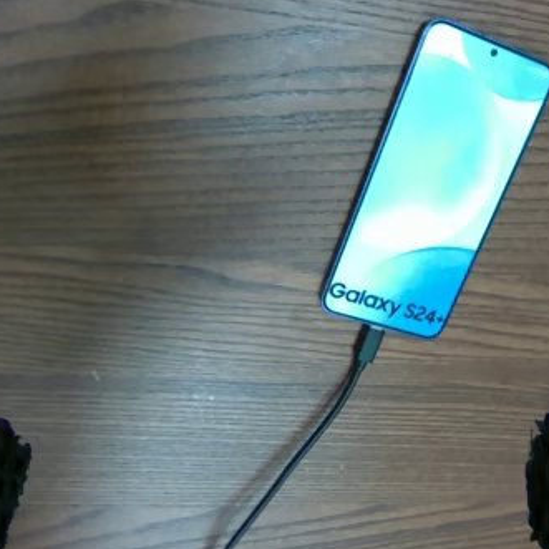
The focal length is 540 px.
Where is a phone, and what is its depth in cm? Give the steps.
Pixel: (440, 176)
Edges: (376, 326), (494, 42)
Size in pixels = sqrt((494 - 376)^2 + (326 - 42)^2) = 308 px
True size: about 16.1 cm
Depth = focal length * true size / size in pixels = 540 * 16.1 / 308 = 28.2 cm
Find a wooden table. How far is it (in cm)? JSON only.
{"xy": [0, 209], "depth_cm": 26.6}
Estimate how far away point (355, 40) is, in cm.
26.6
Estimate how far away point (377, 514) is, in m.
0.363
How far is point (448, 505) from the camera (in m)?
0.370
